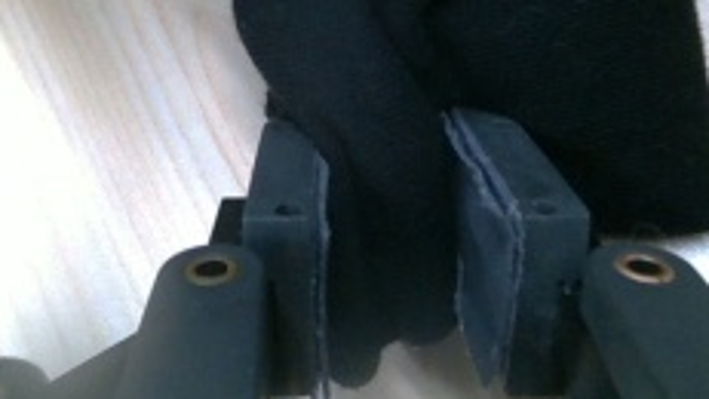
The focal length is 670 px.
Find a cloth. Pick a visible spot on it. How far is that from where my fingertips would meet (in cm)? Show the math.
Where the fingertips would meet: pixel (379, 159), depth: about 11.2 cm
Cloth: pixel (529, 23), depth: about 9.4 cm
Ahead = object depth - fingertip depth = 9.4 - 11.2 = -1.8 cm
Right of the fingertips: about 2.0 cm
Down from the fingertips: about -2.0 cm
Straight-line distance = sqrt(ahead^2 + right^2 + down^2) = sqrt((-1.8)^2 + 2.0^2 + (-2.0)^2) = 3.4 cm
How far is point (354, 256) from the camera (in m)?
0.08
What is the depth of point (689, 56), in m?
0.10
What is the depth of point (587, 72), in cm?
9.2
